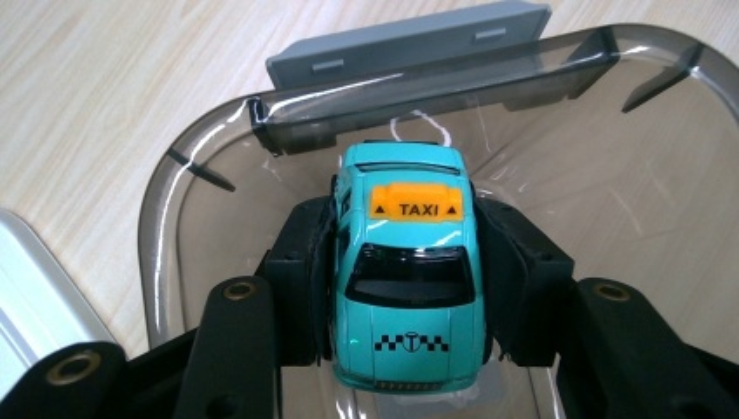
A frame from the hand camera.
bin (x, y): (187, 226)
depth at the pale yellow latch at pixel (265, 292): Pale yellow latch not visible.
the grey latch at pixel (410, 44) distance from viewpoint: 11.3 centimetres.
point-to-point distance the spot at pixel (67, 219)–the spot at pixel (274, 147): 18.8 centimetres.
